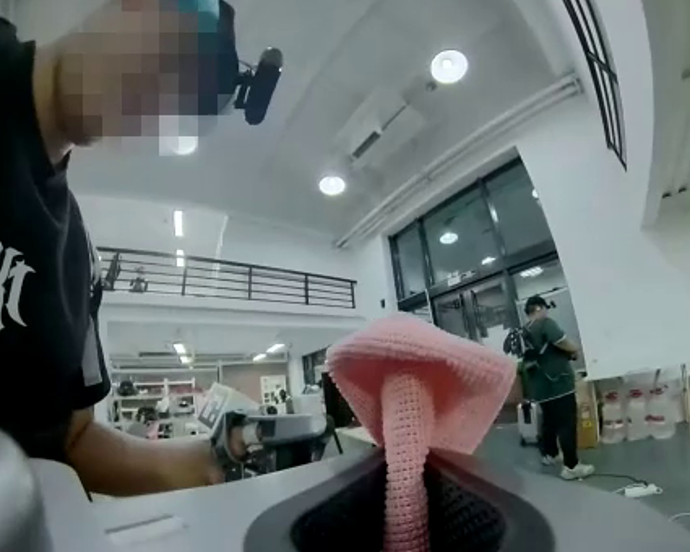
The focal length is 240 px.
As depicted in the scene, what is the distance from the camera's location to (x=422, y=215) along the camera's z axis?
522.1 cm

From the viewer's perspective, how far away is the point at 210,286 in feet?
15.028

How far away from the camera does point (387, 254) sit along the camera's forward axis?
5858 millimetres

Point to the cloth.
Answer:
(414, 388)

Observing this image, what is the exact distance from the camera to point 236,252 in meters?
5.493

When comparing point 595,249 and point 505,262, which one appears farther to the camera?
point 505,262

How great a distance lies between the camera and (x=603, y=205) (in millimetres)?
2134

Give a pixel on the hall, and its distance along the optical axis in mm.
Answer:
(546,375), 1477 mm

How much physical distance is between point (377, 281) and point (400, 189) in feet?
6.961

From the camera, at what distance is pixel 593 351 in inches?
75.71

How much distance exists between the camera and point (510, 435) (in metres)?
2.313

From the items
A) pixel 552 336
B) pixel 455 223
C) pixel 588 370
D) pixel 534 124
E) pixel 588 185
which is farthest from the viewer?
pixel 455 223

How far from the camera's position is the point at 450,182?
431.0 centimetres

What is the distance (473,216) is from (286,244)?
4232mm

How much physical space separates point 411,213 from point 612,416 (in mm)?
4878

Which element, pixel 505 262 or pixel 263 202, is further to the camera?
pixel 263 202

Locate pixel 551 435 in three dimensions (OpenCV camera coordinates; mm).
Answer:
(1845, 1419, 1418)

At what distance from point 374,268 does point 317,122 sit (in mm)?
3360

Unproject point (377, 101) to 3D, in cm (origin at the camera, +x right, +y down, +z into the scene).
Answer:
(40.2, -289.7, 377.9)
